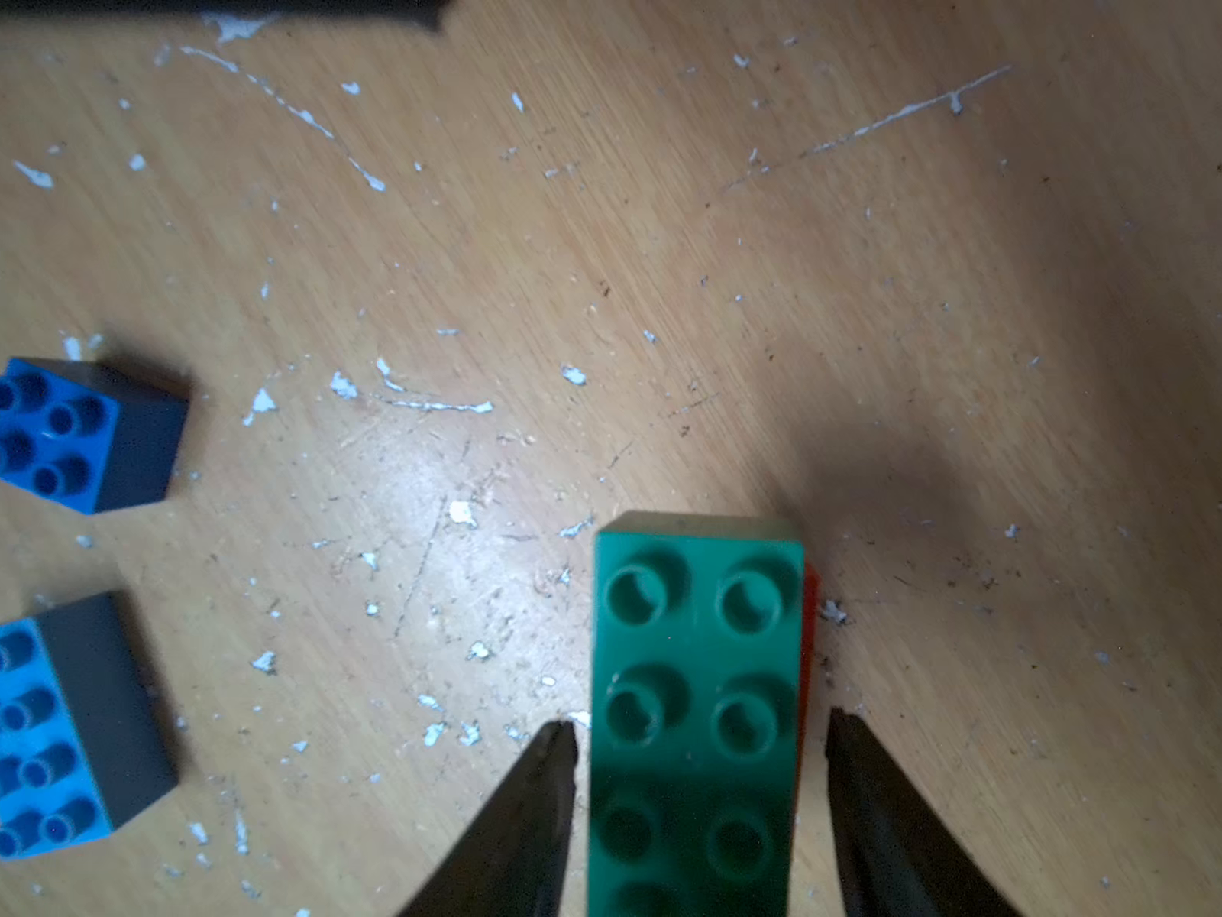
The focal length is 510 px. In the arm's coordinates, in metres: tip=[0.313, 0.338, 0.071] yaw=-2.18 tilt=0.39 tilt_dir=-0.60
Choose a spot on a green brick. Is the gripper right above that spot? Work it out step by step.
Green brick: at (696, 597)
Spot straight below the gripper: (690, 747)
Offset right in the image ~ 0.000 m
Offset up in the image ~ 0.033 m
Image right, in the arm's axes = (cos(yaw), sin(yaw)) = (cos(-2.18), sin(-2.18)) = (-0.572, -0.820)
Image up, in the arm's axes = (-sin(yaw), cos(yaw)) = (0.820, -0.572)
Move = offset right * image right + offset up * image up = 0.000 * (-0.572, -0.820) + 0.033 * (0.820, -0.572) = (0.027, -0.019) m
Goal = tip + move = (0.313, 0.338) + (0.027, -0.019) = (0.340, 0.319) m
Length of the move = sqrt(0.027**2 + (-0.019)**2) = 0.033 m
Lined up (within 0.02 m)? 0.033 >= 0.02, so no
